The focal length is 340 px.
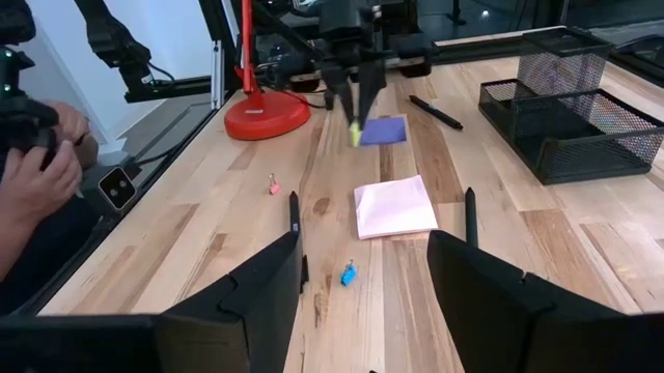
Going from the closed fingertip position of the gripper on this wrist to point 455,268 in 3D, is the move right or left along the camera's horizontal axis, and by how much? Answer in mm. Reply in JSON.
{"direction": "right", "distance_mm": 19}

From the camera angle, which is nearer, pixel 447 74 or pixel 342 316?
pixel 342 316

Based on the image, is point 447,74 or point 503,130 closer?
point 503,130

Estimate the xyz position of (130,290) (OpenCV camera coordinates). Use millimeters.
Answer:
(-200, 99, 315)

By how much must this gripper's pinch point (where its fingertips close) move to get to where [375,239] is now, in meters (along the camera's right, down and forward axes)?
(0.023, 0.033, 0.217)

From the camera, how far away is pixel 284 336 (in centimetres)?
8.2

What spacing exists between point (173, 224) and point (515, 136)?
0.431 meters

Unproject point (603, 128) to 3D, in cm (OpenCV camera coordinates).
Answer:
(32.3, -7.1, 40.8)

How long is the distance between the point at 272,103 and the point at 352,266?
1.260ft

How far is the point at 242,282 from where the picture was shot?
6.8 centimetres

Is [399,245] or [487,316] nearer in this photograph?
[487,316]

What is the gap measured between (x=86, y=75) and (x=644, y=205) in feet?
10.122

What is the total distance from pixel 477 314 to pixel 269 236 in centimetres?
29.4

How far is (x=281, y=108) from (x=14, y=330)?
55.0cm

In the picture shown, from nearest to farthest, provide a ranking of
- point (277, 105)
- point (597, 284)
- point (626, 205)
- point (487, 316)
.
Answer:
point (487, 316), point (597, 284), point (626, 205), point (277, 105)

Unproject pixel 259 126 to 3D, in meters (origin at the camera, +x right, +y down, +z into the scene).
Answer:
(-0.127, -0.094, 0.524)

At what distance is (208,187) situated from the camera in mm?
444

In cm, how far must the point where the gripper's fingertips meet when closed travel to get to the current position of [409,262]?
20.2

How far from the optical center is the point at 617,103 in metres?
0.390

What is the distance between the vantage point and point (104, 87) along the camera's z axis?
2.508 meters

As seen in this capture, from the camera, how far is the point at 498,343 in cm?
6.9

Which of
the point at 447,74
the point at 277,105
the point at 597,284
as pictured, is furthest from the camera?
the point at 447,74

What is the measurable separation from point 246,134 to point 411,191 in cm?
28.9

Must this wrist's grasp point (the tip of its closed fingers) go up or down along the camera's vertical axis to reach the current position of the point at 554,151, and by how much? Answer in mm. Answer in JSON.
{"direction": "up", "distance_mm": 54}

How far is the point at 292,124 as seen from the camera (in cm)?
54.2

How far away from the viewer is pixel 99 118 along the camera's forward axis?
2499 mm

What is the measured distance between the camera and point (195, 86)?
772 millimetres
